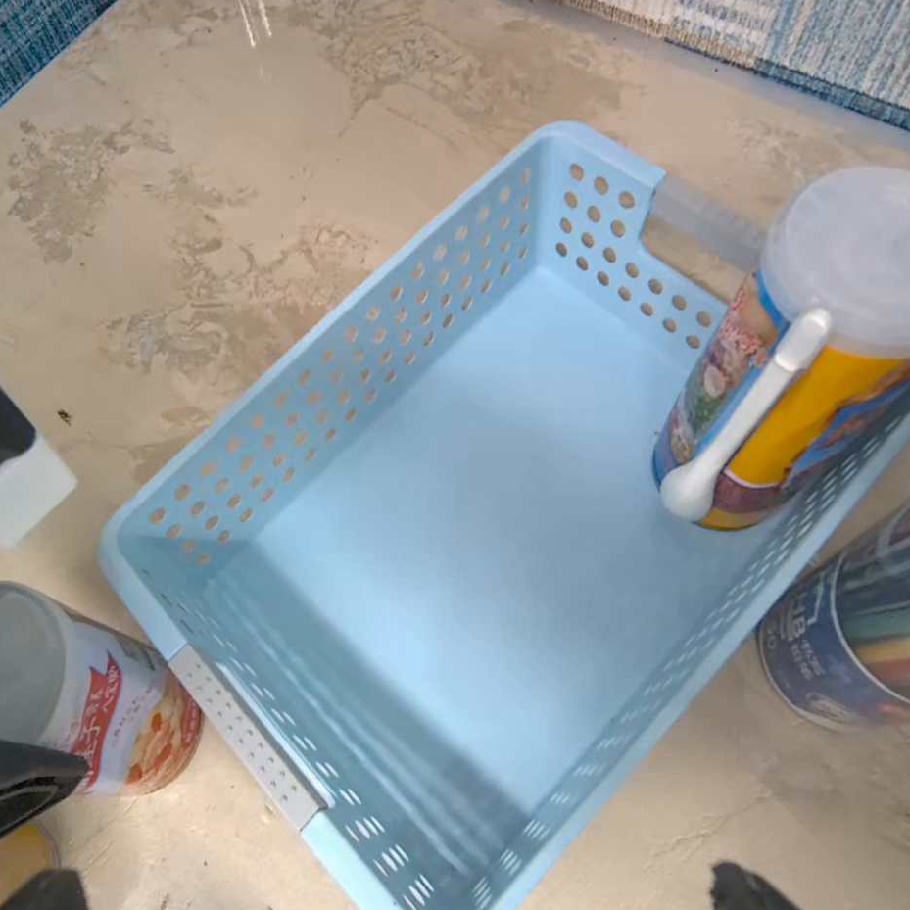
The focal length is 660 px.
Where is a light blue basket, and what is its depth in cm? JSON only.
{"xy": [441, 592], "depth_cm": 34.2}
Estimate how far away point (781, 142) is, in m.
0.42
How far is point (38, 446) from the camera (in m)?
0.18
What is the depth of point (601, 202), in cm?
33.5
